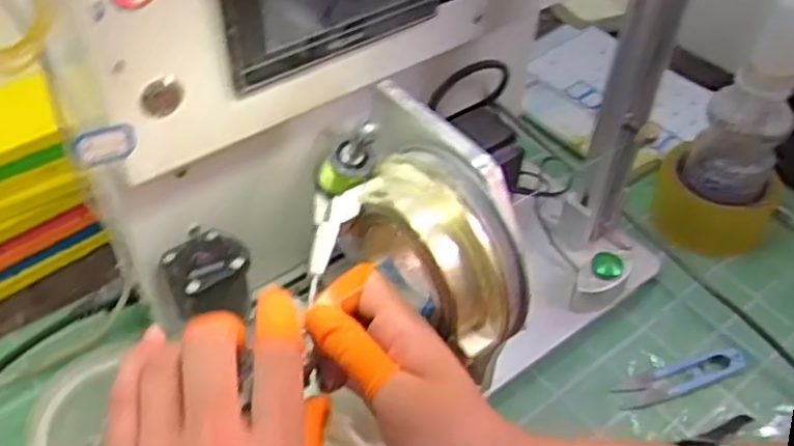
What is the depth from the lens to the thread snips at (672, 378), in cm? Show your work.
Opposite edges: (625, 397), (749, 356)
Real span across the line of sight ≈ 9.5 cm
Apparent span = √((749 - 625)² + (397 - 356)²) = 131 px
Focal length ≈ 730 px
Depth = focal length × real span / apparent span = 730 × 9.5 / 131 = 52.9 cm
